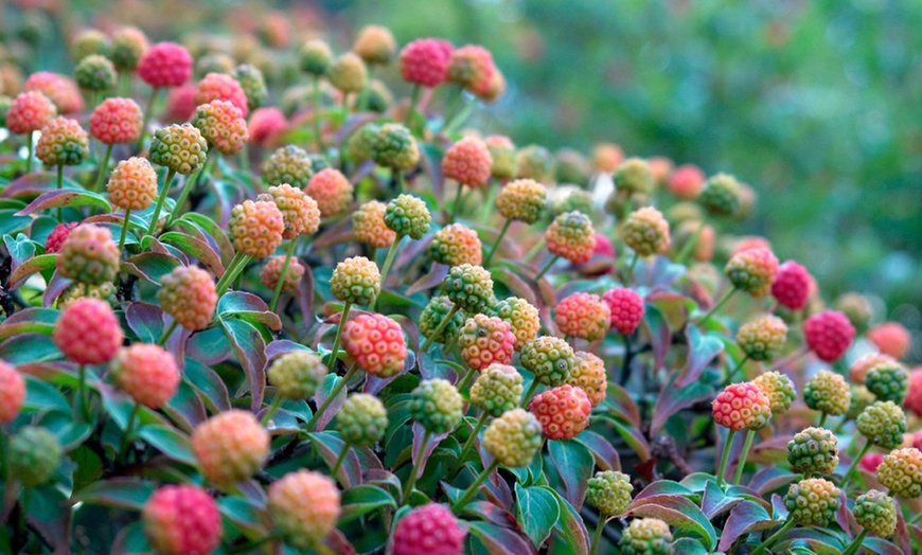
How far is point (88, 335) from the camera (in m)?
0.789
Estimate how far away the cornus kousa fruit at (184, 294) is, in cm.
81.1
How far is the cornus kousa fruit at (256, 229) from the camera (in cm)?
84.7
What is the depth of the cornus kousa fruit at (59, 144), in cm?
90.4
